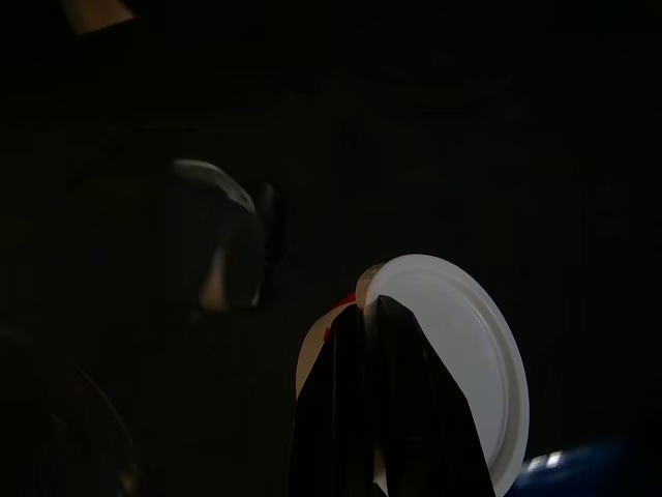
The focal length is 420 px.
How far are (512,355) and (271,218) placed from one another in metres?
0.505

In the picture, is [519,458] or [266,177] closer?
[519,458]

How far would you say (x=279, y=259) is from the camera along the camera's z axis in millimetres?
615

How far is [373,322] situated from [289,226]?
0.530 m

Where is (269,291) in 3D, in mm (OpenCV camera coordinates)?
(-90, 70, 611)

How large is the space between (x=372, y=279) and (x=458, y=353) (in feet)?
0.138

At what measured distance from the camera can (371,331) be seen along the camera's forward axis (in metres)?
0.090

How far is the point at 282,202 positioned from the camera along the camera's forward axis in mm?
615

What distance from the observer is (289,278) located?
2.020 ft

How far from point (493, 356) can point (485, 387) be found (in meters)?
0.010

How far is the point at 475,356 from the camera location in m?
0.132

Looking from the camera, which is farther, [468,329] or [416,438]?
[468,329]

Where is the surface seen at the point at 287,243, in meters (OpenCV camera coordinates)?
(-0.065, 0.000, 0.616)

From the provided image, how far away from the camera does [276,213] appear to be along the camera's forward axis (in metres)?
0.614

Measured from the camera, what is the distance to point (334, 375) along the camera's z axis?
78 millimetres

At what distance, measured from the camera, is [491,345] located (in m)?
0.135

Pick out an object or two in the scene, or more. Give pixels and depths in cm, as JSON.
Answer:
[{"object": "round white-lidded container", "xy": [464, 363], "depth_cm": 13.0}]

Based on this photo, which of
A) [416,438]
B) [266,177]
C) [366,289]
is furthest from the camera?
[266,177]
